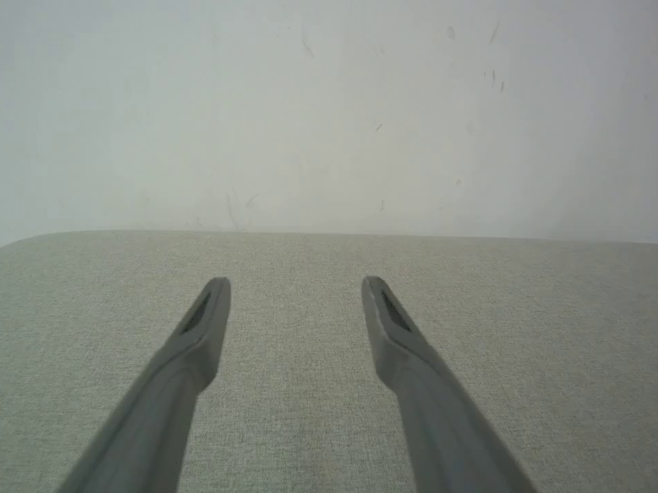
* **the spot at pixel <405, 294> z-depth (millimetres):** 332
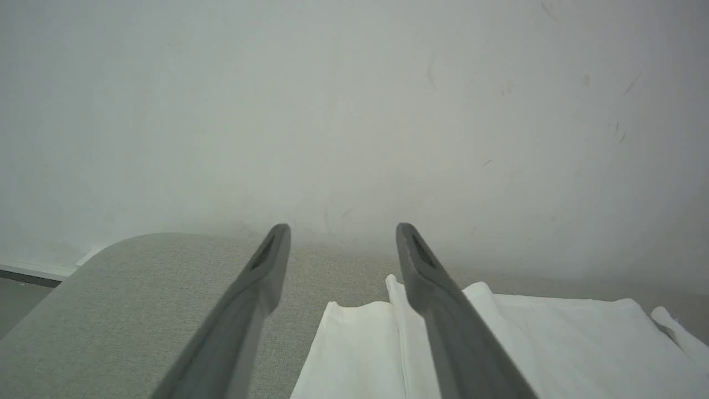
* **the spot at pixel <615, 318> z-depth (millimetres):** 312
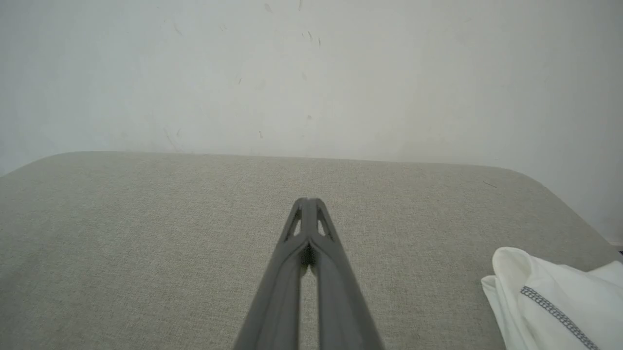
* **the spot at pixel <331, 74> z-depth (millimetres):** 511
